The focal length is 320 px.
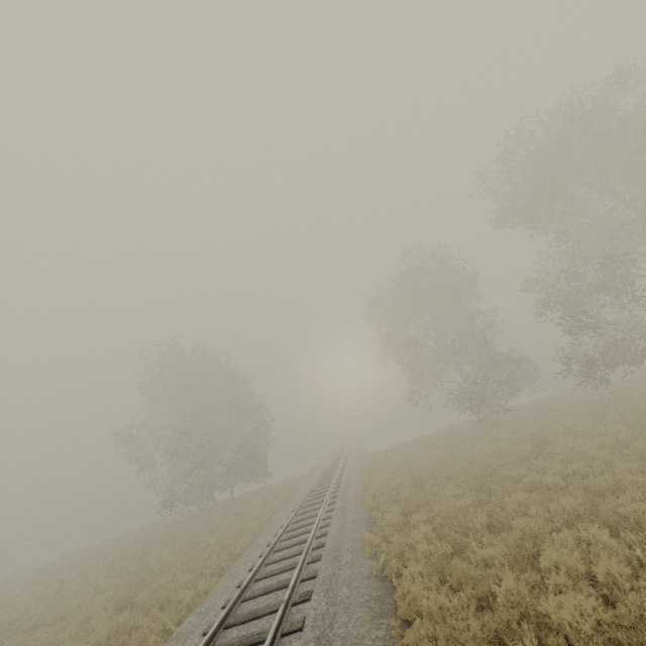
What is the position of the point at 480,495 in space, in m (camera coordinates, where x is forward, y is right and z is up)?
(10.77, 5.27, -5.74)

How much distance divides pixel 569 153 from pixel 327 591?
76.4 ft

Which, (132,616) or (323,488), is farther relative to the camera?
(323,488)

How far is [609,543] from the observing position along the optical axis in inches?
241

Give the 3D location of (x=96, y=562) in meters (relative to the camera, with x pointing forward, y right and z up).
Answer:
(24.03, -16.86, -17.84)

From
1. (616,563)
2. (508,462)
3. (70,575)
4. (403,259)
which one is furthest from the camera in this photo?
(403,259)

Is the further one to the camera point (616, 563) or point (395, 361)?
point (395, 361)

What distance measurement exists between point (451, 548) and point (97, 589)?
17.9m

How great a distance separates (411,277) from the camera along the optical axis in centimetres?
2972

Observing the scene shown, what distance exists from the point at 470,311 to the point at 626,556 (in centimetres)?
2900

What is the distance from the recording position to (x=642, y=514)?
6.75 meters

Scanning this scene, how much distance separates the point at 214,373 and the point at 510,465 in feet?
90.0

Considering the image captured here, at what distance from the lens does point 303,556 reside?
9188 mm

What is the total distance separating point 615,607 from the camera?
5168 mm

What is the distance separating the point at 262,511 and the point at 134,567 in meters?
7.30

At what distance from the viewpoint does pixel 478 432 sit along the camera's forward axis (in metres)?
23.6

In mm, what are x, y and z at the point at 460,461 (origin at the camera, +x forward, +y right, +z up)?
(15977, 6815, -6865)

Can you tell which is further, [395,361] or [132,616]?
[395,361]

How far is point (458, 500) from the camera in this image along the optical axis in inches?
448

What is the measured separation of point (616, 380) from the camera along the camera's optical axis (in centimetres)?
2872

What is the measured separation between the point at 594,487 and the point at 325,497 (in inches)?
516

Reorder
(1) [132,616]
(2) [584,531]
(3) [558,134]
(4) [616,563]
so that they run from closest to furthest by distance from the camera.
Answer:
(4) [616,563] < (2) [584,531] < (1) [132,616] < (3) [558,134]
